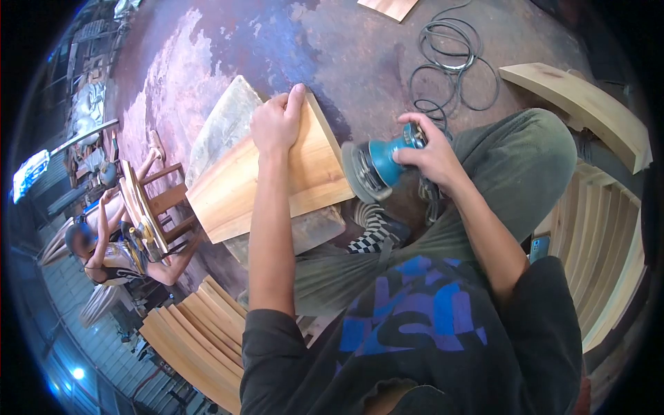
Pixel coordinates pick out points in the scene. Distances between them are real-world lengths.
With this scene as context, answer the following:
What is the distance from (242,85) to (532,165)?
54.6 centimetres

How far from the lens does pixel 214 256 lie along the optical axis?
1565mm

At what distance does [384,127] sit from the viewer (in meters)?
0.631

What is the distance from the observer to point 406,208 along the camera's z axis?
76.3 centimetres

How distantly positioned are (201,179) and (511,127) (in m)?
0.709

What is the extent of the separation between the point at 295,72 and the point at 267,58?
0.161m

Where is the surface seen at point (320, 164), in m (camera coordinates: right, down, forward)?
(-0.023, -0.088, 0.349)

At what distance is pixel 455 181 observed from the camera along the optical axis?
26.2cm

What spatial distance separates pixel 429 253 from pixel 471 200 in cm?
19.0

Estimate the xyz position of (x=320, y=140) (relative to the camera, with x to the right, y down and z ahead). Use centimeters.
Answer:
(-2.2, -12.5, 32.7)

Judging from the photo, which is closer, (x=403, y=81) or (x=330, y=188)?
(x=330, y=188)

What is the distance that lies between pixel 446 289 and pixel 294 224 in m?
0.349

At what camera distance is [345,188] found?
0.352 m

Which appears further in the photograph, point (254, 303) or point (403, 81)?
point (403, 81)

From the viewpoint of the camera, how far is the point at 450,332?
0.192 meters

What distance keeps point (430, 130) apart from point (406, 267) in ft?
0.823

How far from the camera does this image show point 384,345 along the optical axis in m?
0.204

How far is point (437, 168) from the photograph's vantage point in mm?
266

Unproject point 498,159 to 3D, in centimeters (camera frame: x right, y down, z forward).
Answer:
(25.2, -9.0, 24.6)

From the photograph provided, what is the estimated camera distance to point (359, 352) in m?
0.208
